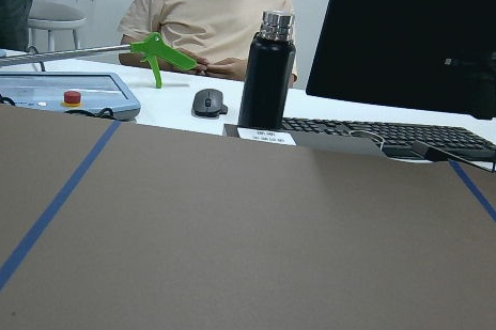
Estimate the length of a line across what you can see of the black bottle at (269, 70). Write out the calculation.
Actual size ≈ 6.9 cm
Edges: (247, 66), (291, 74)
Apparent size = √((291 - 247)² + (74 - 66)²) = 45 px
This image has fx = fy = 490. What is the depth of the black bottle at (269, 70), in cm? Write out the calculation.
Distance = focal length · actual size / apparent size = 490 · 6.9 / 45 = 75.1 cm
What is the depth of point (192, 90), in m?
1.12
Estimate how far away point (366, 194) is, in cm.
49.5
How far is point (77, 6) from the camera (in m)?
2.13
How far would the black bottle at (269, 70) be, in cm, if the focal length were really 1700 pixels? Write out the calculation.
Distance = focal length · actual size / apparent size = 1700 · 6.9 / 45 = 260.7 cm
